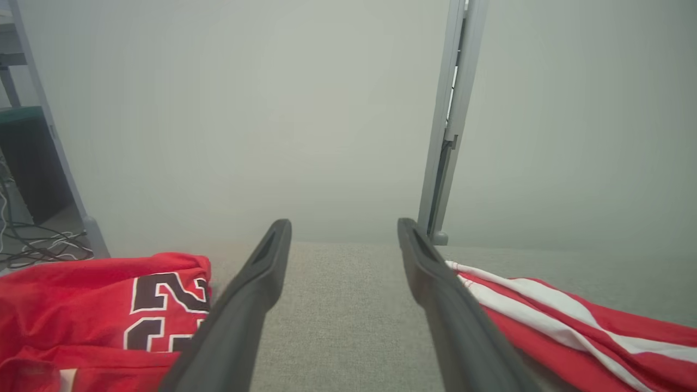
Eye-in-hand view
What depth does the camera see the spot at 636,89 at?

Approximately 21.7 in.

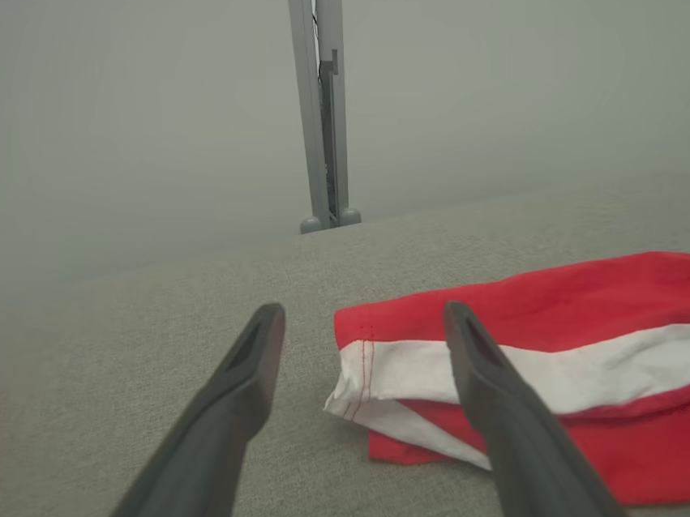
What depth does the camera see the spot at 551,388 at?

Approximately 7.7 in.

